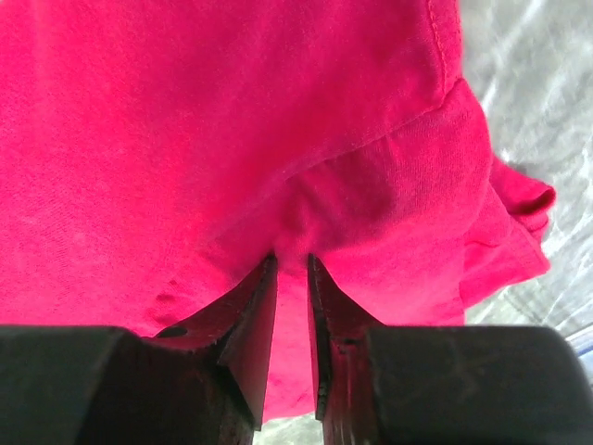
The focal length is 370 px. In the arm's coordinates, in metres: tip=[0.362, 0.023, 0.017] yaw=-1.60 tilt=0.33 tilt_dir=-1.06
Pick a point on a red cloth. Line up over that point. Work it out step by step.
Red cloth: at (186, 138)
Going straight down, the gripper lands at: (289, 262)
Gap right in the picture ≈ -0.029 m
Gap up in the picture ≈ 0.060 m
Picture right, in the arm's axes = (cos(yaw), sin(yaw)) = (cos(-1.60), sin(-1.60)) = (-0.029, -1.000)
Picture up, in the arm's axes = (-sin(yaw), cos(yaw)) = (1.000, -0.029)
Move = gap right × picture right + gap up × picture up = -0.029 × (-0.029, -1.000) + 0.060 × (1.000, -0.029) = (0.061, 0.027) m
Target = tip + move = (0.362, 0.023) + (0.061, 0.027) = (0.423, 0.050) m
Length of the move = √(0.061² + 0.027²) = 0.067 m
Lined up already (within 0.02 m)? 0.067 ≥ 0.02, so no
